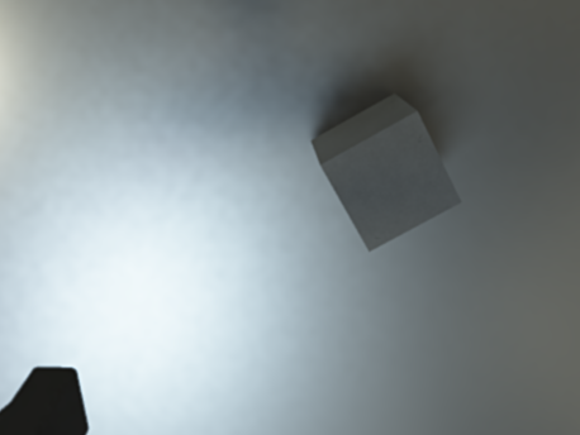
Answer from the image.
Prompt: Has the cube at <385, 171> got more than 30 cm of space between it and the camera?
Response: Nope.

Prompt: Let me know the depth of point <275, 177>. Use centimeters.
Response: 22.9 cm.

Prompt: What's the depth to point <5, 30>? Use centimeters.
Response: 20.8 cm.

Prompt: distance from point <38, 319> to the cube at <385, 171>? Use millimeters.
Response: 138 mm.

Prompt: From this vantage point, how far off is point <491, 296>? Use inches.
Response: 9.8 in.

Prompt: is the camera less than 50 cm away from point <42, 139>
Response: Yep.

